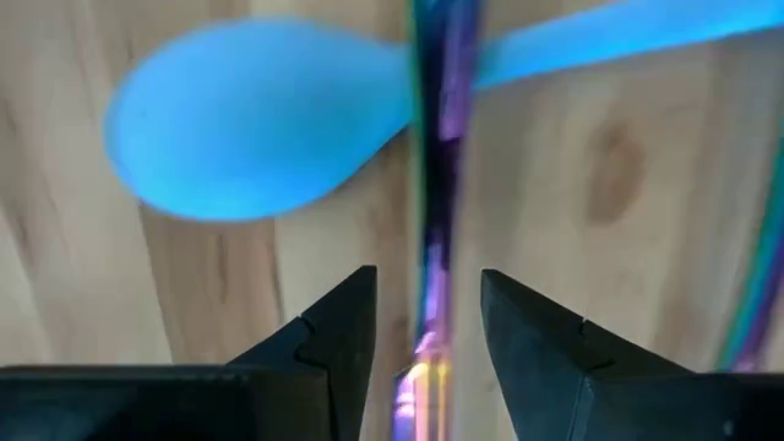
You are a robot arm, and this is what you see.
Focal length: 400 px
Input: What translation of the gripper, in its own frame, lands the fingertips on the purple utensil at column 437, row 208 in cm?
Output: right: 0.3, then up: 1.8, then forward: 2.0
